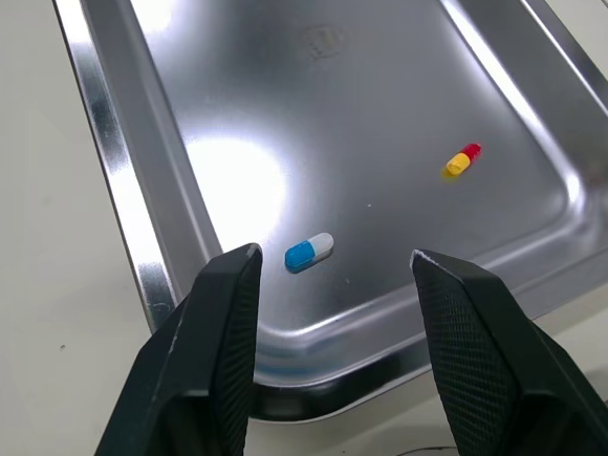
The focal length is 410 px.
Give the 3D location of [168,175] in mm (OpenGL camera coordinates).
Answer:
(-58, 22, -174)

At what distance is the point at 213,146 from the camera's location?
0.184m

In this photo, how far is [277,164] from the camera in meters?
0.184

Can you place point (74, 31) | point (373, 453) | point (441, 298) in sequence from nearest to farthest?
point (441, 298) → point (373, 453) → point (74, 31)

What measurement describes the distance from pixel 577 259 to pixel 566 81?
0.088 metres

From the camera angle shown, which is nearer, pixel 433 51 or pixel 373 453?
pixel 373 453

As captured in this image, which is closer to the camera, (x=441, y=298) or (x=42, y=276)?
(x=441, y=298)

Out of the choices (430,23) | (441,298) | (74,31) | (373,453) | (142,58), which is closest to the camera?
(441,298)

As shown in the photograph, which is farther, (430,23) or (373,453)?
(430,23)

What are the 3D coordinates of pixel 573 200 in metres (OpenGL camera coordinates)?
(0.125, 0.013, -0.187)

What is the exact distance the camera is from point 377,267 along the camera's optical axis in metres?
0.172

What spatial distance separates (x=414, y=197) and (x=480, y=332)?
12.5 centimetres

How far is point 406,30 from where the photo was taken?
0.729ft

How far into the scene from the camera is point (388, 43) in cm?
21.8

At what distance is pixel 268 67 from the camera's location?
7.99 inches

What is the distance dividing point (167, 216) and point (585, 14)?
272mm

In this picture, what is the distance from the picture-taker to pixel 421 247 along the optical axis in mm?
177

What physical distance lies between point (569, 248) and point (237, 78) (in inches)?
6.70

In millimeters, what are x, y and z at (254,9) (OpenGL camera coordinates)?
(-26, 115, -215)

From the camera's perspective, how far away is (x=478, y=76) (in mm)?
215

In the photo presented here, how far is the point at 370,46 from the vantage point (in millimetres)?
216

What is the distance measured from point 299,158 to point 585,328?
14.4cm
